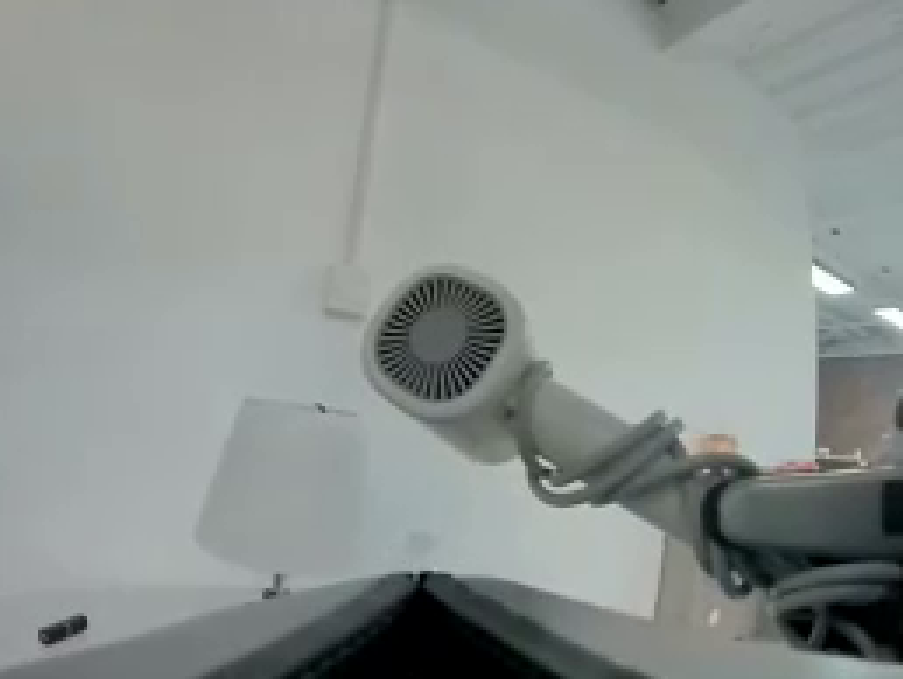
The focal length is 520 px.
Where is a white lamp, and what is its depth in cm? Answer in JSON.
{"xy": [285, 505], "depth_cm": 52.2}
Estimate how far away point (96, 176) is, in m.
0.887
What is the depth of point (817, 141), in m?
2.248
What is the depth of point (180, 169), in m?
0.954
